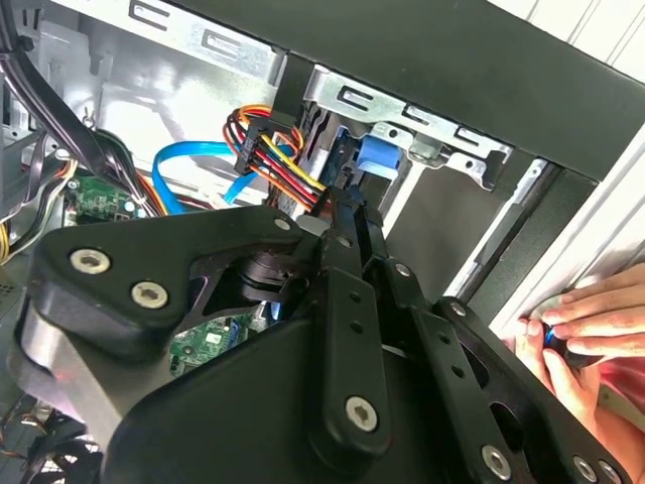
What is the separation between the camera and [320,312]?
0.085 meters

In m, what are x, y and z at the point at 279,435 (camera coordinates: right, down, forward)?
(-0.006, 0.030, 0.061)

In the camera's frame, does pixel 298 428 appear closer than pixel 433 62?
Yes

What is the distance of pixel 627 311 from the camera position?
36.3cm

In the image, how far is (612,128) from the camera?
0.478 feet

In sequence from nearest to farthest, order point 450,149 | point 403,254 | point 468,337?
1. point 468,337
2. point 450,149
3. point 403,254

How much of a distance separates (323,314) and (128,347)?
0.122 ft

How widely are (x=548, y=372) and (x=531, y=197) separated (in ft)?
1.089

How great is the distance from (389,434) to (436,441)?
1.5cm

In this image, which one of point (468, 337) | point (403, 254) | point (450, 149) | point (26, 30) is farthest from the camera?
point (403, 254)

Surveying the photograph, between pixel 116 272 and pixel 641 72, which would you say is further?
pixel 641 72

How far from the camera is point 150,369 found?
6.8 cm

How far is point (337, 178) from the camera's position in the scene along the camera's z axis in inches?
6.79

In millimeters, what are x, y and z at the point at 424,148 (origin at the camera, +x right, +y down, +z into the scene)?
(42, -37, 161)

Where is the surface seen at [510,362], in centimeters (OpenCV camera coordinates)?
(4.9, 3.2, 10.3)

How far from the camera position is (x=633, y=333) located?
1.199 ft

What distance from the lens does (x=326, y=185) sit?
17.5cm

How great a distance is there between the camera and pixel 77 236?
2.80 inches

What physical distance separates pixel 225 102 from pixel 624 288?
0.398m

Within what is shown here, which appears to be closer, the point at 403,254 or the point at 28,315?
the point at 28,315

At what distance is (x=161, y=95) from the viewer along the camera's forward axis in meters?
0.288

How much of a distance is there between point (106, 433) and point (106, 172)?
8.08 inches
